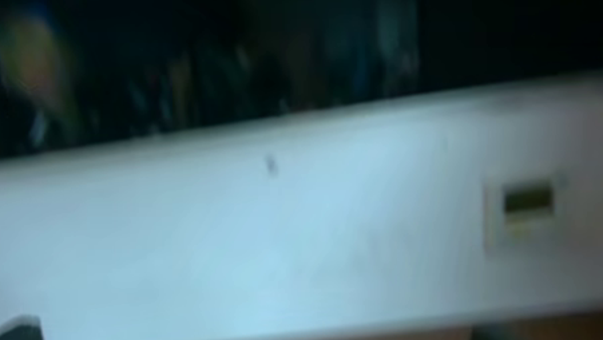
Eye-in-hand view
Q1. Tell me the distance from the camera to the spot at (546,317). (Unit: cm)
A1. About 79.1 centimeters

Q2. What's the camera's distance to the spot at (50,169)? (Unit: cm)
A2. About 69.7 centimeters

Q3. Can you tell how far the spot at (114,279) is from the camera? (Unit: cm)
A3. About 74.9 centimeters

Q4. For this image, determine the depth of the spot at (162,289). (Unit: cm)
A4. About 75.9 centimeters

